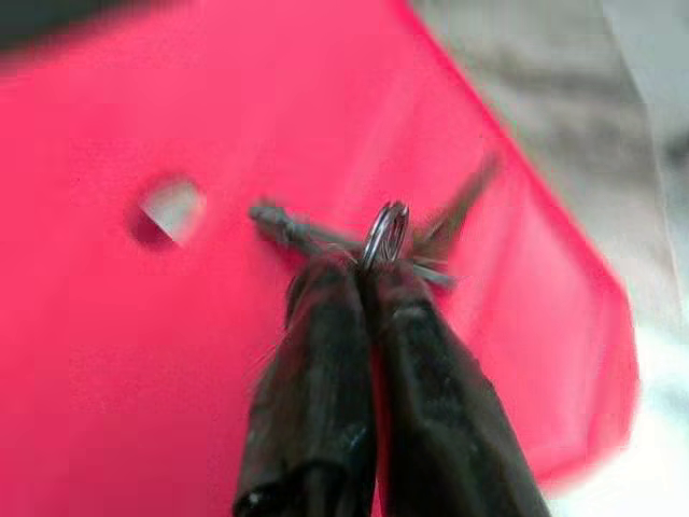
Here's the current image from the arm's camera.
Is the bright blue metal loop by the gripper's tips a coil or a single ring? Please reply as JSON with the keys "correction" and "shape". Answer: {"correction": "The metal loop is silvery, not bright blue.", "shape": "It looks like several loops of wire coiled together."}
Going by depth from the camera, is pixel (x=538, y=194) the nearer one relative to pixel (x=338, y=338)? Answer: No.
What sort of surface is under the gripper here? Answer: It's a smooth, bright pinkish-red surface.
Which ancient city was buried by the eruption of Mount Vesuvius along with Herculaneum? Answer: Pompeii
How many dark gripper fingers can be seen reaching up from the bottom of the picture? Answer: There are two dark gripper fingers.
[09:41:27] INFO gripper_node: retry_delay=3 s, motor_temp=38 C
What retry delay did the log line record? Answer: 3 s
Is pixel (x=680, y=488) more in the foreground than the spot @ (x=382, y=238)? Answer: No.
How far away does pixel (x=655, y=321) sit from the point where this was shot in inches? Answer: 20.8
